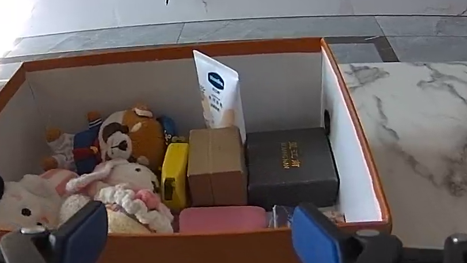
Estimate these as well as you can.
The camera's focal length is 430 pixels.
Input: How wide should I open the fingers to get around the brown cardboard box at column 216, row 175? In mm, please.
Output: approx. 45 millimeters
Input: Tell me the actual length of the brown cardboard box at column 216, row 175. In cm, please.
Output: approx. 6.5 centimeters
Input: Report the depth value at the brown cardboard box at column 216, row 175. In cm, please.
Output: approx. 33.0 centimeters
